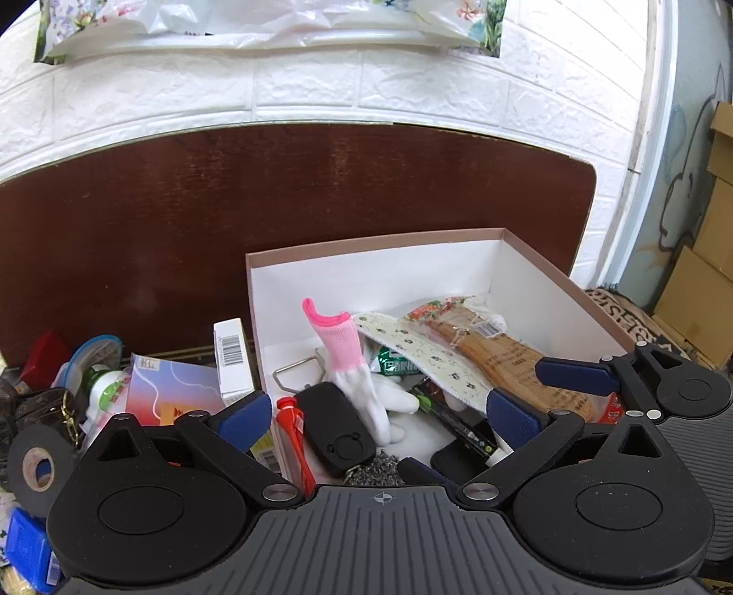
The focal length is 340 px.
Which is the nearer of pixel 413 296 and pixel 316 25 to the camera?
pixel 316 25

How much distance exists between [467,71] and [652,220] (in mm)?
702

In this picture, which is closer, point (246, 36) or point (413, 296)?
point (246, 36)

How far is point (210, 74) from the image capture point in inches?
8.52

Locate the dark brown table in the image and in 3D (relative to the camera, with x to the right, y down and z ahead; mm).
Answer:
(193, 220), at (-167, -81, 264)

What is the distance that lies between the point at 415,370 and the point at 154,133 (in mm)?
333

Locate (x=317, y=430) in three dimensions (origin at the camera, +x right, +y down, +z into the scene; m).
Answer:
(-0.052, 0.099, 0.269)

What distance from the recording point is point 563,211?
0.437 metres

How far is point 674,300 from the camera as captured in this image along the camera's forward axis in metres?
0.853

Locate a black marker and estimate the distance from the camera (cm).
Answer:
(451, 424), 28.1 cm

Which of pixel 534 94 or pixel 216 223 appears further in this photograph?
pixel 534 94

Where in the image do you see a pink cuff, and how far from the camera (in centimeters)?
(341, 348), 28.9 centimeters

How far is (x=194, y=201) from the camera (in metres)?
0.256

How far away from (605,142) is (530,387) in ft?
1.607

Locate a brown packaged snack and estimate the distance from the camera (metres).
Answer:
(500, 353), 0.326 metres

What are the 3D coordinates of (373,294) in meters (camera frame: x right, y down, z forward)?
(-0.007, -0.019, 0.374)

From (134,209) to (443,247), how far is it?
0.318 meters

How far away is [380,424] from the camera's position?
10.75 inches

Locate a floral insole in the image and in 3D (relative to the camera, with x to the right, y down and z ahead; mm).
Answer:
(426, 357), at (44, 43, 319)

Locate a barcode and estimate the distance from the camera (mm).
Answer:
[235,357], 198 mm

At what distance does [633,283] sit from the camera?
78.8 cm

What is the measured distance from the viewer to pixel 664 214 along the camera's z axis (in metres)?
0.675

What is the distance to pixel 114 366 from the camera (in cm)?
26.4
